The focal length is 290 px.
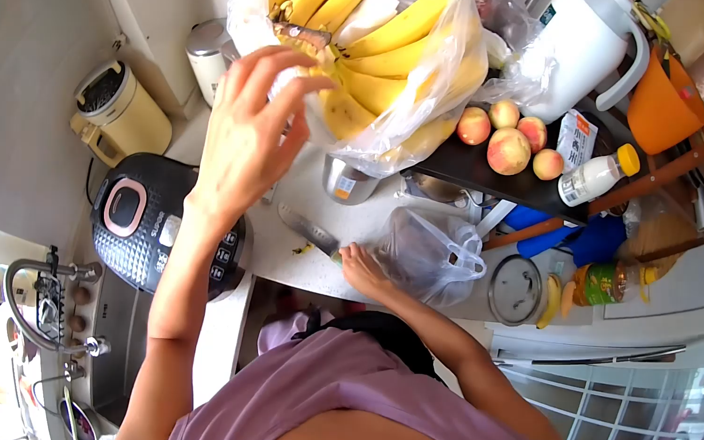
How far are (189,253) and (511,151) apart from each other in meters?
0.374

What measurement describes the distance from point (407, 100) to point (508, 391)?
0.347 meters

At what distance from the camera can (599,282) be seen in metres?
0.628

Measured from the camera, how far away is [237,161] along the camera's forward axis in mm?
194

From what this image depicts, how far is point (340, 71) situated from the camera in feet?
0.855

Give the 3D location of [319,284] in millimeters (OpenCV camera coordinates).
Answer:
(-77, 153, 673)

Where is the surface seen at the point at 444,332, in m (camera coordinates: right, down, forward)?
(0.150, 0.186, 0.432)

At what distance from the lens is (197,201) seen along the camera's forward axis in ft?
0.724

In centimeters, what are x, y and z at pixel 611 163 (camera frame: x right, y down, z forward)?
(35.5, -6.7, 26.7)

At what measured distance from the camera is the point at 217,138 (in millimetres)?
197

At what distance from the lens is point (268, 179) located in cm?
22.1

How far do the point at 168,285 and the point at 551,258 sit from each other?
997 millimetres

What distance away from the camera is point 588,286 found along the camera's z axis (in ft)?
2.220

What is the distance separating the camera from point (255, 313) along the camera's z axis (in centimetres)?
125.0

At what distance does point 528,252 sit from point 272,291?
104.1 centimetres

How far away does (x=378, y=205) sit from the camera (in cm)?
74.1
